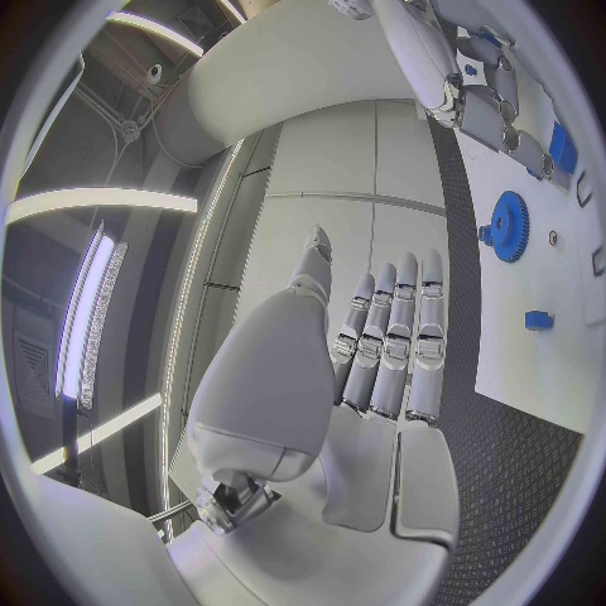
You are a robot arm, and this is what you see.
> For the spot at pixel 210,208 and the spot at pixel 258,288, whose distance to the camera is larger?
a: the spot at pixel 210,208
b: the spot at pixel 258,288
a
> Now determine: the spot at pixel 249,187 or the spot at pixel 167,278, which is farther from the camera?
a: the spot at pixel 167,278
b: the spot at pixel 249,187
b
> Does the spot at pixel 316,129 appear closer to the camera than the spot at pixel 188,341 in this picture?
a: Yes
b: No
a
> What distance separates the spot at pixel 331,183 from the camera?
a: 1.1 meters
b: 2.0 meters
a
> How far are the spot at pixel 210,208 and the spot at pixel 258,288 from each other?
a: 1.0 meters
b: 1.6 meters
a
